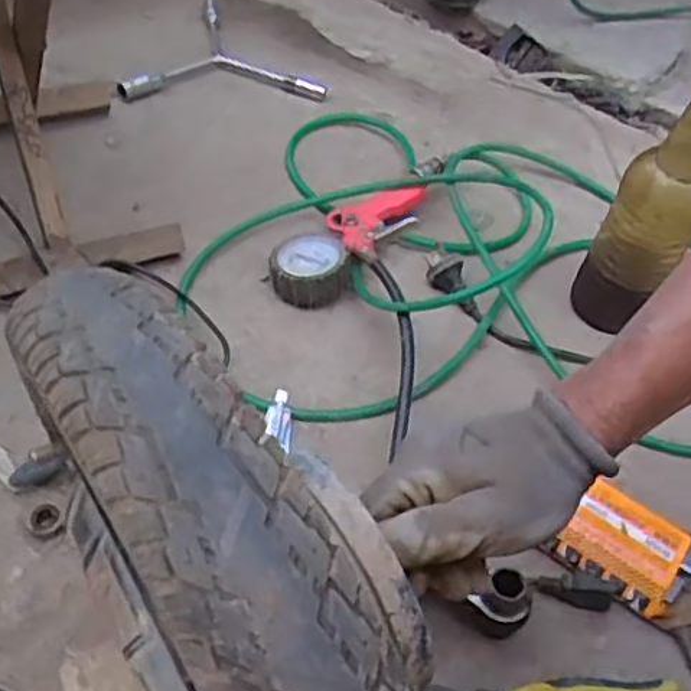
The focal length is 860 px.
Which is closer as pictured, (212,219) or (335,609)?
(335,609)

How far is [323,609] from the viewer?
233 millimetres

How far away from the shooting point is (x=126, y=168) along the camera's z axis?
0.910 m

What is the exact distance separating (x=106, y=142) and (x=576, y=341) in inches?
20.88

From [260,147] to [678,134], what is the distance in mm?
446

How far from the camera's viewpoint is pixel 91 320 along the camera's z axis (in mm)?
289

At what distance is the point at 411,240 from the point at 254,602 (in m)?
0.646

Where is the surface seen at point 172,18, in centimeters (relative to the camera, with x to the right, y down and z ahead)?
(-22.6, -42.7, 111.6)

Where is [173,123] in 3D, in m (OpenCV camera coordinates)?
(-0.190, -0.246, 0.949)

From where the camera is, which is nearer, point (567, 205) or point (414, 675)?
point (414, 675)

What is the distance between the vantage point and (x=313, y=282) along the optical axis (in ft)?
2.482

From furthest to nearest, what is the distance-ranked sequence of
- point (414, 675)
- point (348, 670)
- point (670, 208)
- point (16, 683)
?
1. point (670, 208)
2. point (16, 683)
3. point (414, 675)
4. point (348, 670)

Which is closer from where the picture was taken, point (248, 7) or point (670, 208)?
point (670, 208)

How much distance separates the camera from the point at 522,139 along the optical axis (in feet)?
3.389

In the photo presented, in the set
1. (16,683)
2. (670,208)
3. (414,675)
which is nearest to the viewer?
(414,675)

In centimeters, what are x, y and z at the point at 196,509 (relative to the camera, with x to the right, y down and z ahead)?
(-4.1, 4.5, 23.8)

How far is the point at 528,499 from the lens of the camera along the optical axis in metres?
0.417

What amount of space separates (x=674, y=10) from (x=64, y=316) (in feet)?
4.185

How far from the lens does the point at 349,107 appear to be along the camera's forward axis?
990 mm

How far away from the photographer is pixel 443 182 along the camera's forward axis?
0.852 m

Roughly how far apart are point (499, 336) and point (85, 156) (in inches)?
18.52

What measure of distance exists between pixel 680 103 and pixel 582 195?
28.7cm

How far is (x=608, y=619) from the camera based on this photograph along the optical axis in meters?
0.618
